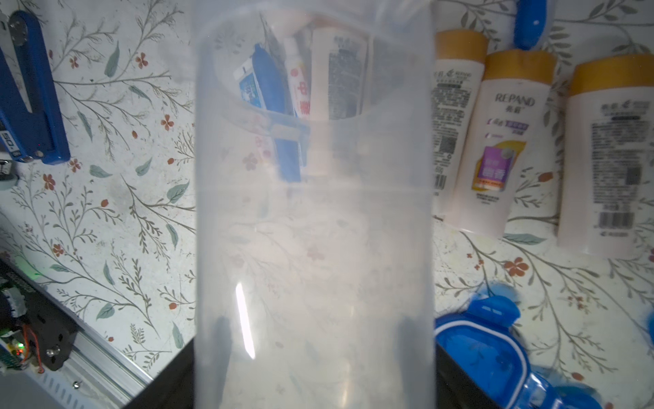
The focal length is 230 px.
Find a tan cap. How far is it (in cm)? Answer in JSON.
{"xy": [518, 64], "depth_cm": 15.1}
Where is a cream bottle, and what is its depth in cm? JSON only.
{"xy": [507, 115], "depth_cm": 15.4}
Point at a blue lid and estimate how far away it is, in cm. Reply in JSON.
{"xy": [473, 335], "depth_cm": 19.5}
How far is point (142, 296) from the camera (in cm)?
26.3
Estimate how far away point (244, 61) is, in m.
0.189
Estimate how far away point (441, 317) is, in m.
0.200
